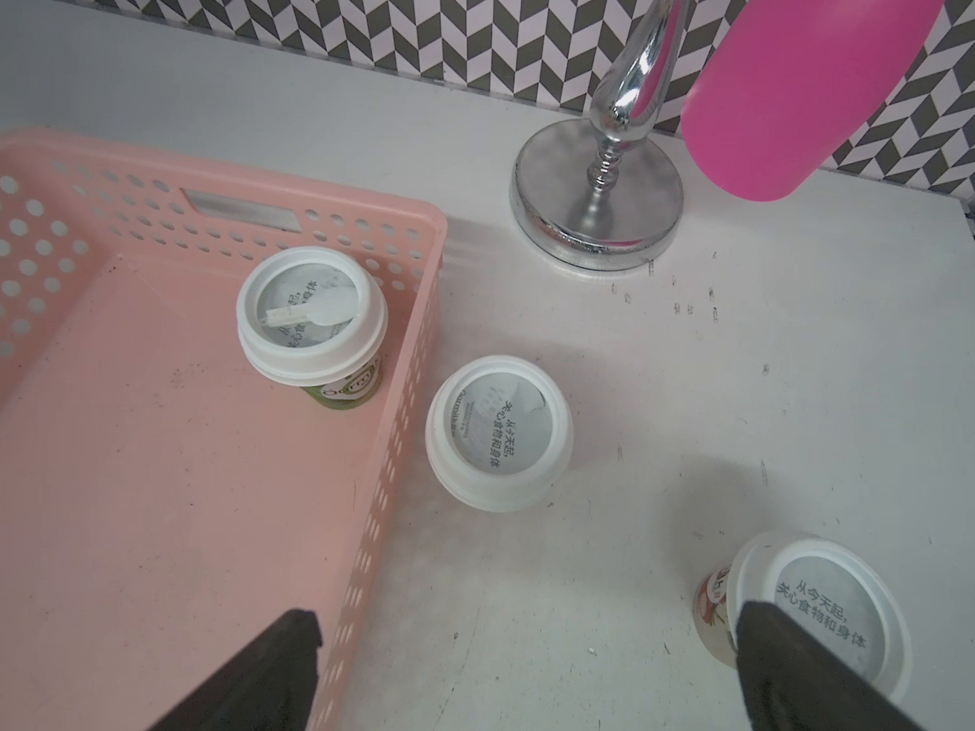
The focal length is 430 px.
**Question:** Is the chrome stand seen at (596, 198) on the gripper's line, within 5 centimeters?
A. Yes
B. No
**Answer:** B. No

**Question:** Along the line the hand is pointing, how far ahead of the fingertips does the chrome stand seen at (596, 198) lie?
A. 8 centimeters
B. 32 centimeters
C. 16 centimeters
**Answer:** B. 32 centimeters

